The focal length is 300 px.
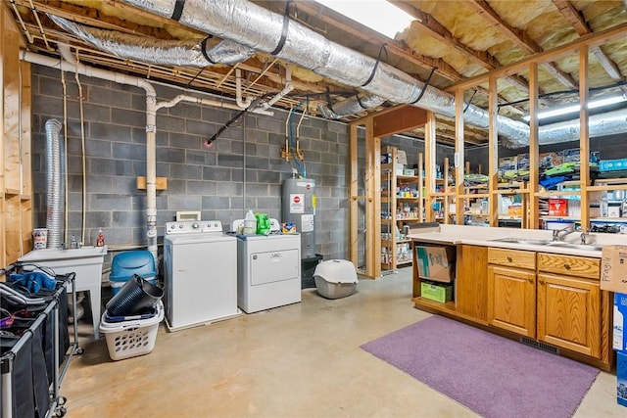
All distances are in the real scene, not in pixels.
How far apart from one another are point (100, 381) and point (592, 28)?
15.9 ft

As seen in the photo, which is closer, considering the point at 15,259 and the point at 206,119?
the point at 15,259

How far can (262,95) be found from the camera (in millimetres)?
3871

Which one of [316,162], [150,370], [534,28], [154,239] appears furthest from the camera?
[316,162]

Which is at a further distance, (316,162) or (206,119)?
(316,162)

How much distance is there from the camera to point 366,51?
3.18 meters

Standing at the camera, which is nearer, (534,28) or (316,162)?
(534,28)

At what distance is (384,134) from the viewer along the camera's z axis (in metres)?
4.64

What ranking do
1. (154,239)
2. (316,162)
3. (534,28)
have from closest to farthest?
(534,28) < (154,239) < (316,162)

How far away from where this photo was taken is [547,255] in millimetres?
2406

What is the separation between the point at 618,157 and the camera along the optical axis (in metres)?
5.34

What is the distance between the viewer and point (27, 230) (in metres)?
2.77

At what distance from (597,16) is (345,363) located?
3522 mm

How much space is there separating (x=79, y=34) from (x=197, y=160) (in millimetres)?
1646

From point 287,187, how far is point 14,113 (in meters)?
2.78

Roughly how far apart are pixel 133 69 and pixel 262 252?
2.39 metres

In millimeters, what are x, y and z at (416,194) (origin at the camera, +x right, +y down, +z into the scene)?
(1957, -278, 5711)

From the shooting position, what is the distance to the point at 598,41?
2.60 metres

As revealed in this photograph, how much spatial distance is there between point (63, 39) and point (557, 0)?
4.07m

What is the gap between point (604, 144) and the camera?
5512 millimetres

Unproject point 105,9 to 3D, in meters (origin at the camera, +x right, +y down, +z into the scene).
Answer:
(-1.61, -1.54, 2.33)

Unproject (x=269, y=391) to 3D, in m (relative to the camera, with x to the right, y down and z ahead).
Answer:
(-0.28, 1.19, 1.97)

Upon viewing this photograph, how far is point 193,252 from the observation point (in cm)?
299
